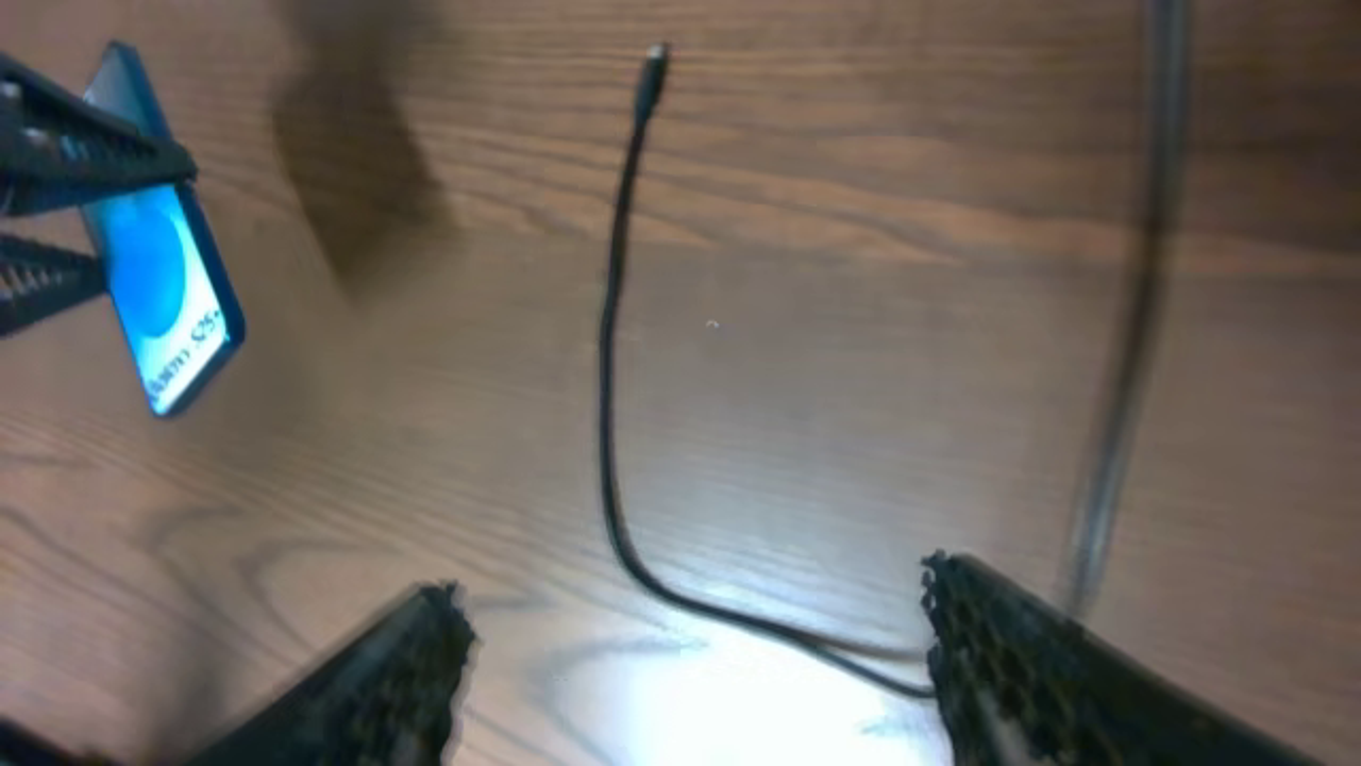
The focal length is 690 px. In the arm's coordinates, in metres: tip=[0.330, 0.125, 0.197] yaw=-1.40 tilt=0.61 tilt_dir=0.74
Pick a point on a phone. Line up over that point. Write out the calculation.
Phone: pixel (177, 307)
Going straight down, the gripper lands at: (853, 500)
Error right in the picture ≈ -0.252 m
Error up in the picture ≈ 0.078 m
Picture right, in the arm's axes = (cos(yaw), sin(yaw)) = (cos(-1.40), sin(-1.40)) = (0.170, -0.985)
Picture up, in the arm's axes = (-sin(yaw), cos(yaw)) = (0.985, 0.170)
Move = error right × picture right + error up × picture up = -0.252 × (0.170, -0.985) + 0.078 × (0.985, 0.170) = (0.034, 0.261) m
New position = tip + move = (0.330, 0.125) + (0.034, 0.261) = (0.364, 0.386) m
Distance to move = √(0.034² + 0.261²) = 0.263 m
Lined up before moving (within 0.02 m)? 0.263 ≥ 0.02, so no
